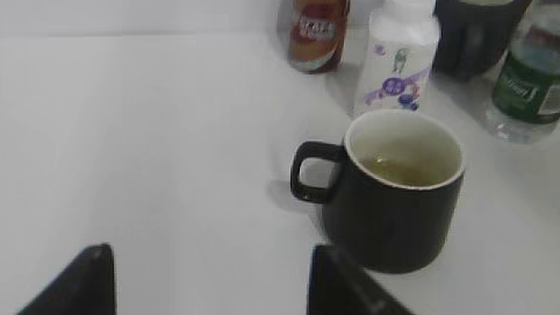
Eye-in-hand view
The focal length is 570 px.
How far should you strafe to line up with the black cup at 403,187? Use inches.

5.1 in right.

What's the approach-axis offset to the black cup at 403,187 from the fingertips? Use inches.

9.1 in.

